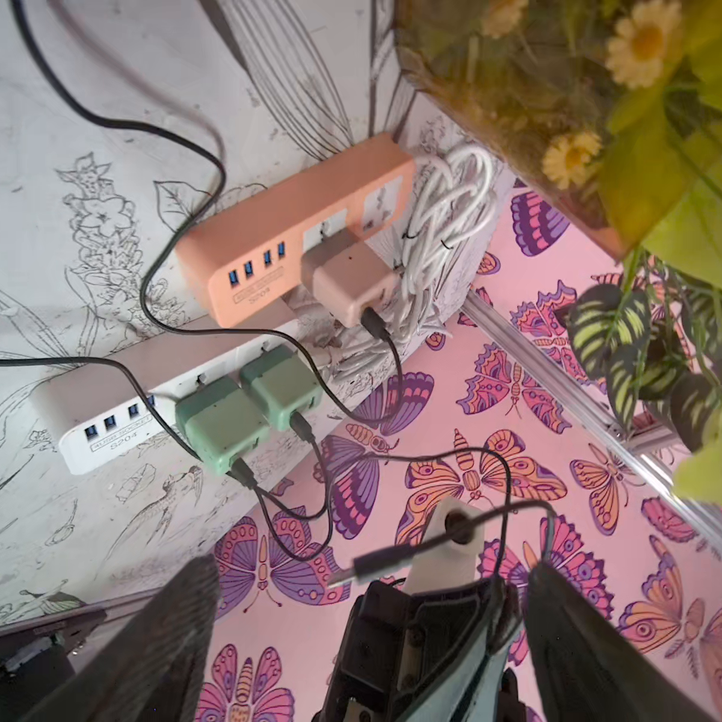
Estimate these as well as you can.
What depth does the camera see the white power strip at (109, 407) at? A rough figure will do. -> About 212 mm
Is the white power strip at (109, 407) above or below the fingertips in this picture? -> Above
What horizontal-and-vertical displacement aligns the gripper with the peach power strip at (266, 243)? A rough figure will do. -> Left by 57 mm and up by 40 mm
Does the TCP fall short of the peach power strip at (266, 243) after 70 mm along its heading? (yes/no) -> Yes
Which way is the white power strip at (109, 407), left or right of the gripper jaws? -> Left
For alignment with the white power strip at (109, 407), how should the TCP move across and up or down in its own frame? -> Left by 138 mm and down by 31 mm
